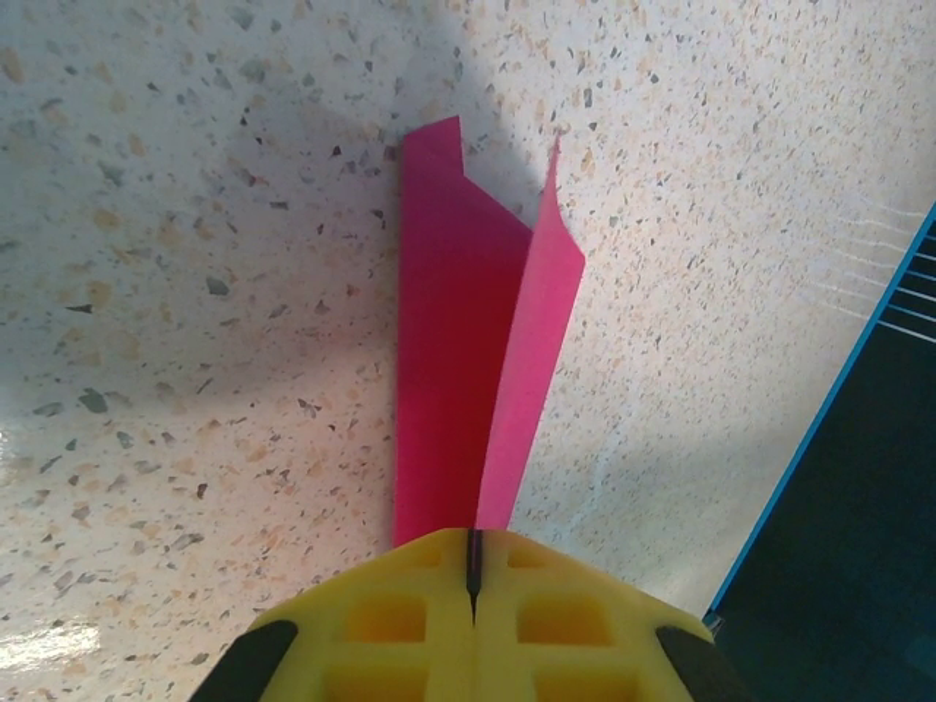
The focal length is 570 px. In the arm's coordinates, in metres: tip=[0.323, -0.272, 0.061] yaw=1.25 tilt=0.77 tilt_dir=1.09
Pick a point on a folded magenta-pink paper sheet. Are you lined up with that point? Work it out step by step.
Folded magenta-pink paper sheet: at (461, 337)
Going straight down, the gripper lands at: (317, 416)
Gap right in the image ≈ 0.036 m
Gap up in the image ≈ 0.008 m
Image right, in the arm's axes = (cos(yaw), sin(yaw)) = (cos(1.25), sin(1.25)) = (0.315, 0.949)
Image up, in the arm's axes = (-sin(yaw), cos(yaw)) = (-0.949, 0.315)
Move = gap right · image right + gap up · image up = 0.036 · (0.315, 0.949) + 0.008 · (-0.949, 0.315) = (0.004, 0.037) m
Goal = tip + move = (0.323, -0.272) + (0.004, 0.037) = (0.327, -0.235) m
Distance to move = √(0.004² + 0.037²) = 0.037 m
Lined up (within 0.02 m)? 0.037 ≥ 0.02, so no
